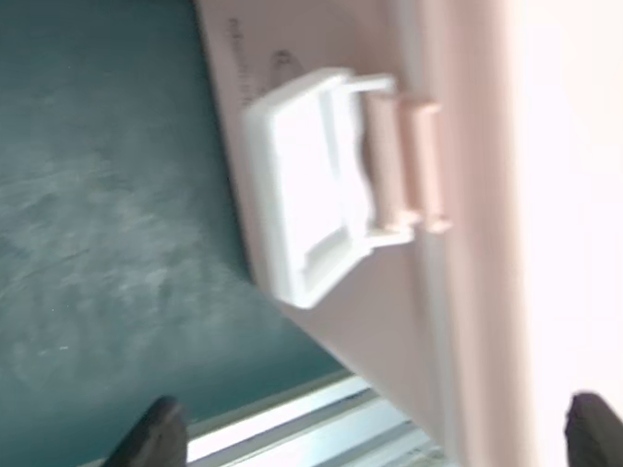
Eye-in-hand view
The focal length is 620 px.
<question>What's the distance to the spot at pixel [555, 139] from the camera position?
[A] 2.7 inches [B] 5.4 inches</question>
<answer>B</answer>
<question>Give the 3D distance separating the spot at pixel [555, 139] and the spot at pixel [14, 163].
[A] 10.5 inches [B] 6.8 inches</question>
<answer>B</answer>
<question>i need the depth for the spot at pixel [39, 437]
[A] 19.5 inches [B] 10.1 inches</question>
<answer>B</answer>
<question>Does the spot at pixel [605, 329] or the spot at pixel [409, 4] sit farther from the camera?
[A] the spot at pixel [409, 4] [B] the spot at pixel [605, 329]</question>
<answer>B</answer>
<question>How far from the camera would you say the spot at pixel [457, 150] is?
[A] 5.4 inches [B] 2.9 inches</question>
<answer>A</answer>
